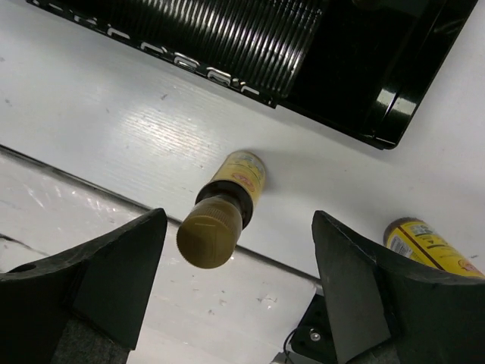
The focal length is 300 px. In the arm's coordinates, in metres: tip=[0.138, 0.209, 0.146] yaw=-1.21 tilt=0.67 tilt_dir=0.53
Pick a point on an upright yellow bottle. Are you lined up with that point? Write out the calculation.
Upright yellow bottle: at (238, 179)
Spot straight below the gripper: (241, 210)
Gap right in the image ~ -0.008 m
Gap up in the image ~ 0.009 m
Image right, in the arm's axes = (cos(yaw), sin(yaw)) = (cos(-1.21), sin(-1.21)) = (0.353, -0.936)
Image up, in the arm's axes = (-sin(yaw), cos(yaw)) = (0.936, 0.353)
Move = gap right * image right + gap up * image up = -0.008 * (0.353, -0.936) + 0.009 * (0.936, 0.353) = (0.006, 0.011) m
Goal = tip + move = (0.138, 0.209) + (0.006, 0.011) = (0.144, 0.220) m
Length of the move = sqrt(0.006**2 + 0.011**2) = 0.013 m
Lined up (within 0.02 m)? 0.013 < 0.02, so yes
